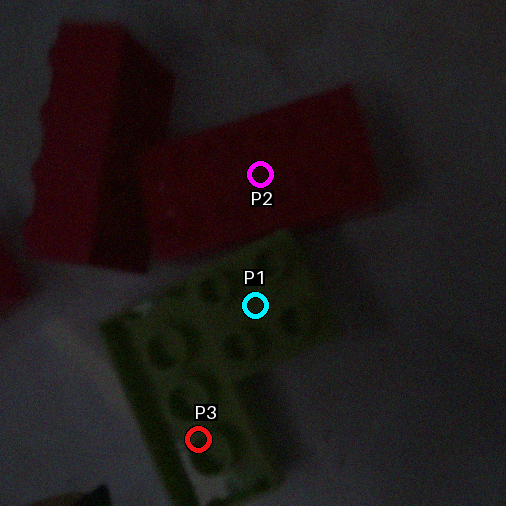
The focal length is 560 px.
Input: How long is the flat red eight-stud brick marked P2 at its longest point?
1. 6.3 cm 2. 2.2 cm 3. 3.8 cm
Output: 1
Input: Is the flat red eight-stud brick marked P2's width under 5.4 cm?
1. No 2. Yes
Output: 2
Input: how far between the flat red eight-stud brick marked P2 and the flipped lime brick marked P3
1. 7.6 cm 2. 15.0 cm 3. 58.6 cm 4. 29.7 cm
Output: 1
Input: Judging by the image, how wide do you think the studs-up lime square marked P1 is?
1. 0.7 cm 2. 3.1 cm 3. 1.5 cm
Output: 2
